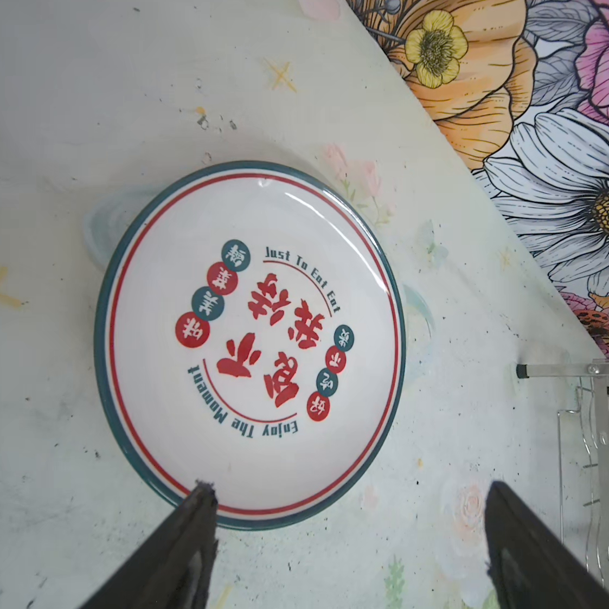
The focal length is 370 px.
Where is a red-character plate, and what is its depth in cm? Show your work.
Location: (252, 340)
Endpoints: (95, 345), (404, 345)
Size in the image = 404 - 95 = 309 px
True size ≈ 19.8 cm
Distance = focal length · true size / size in the image = 370 · 19.8 / 309 = 23.7 cm
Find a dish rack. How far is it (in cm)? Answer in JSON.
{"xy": [602, 412], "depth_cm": 37.4}
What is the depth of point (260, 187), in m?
0.230
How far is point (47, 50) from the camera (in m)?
0.182
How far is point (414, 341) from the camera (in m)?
0.329
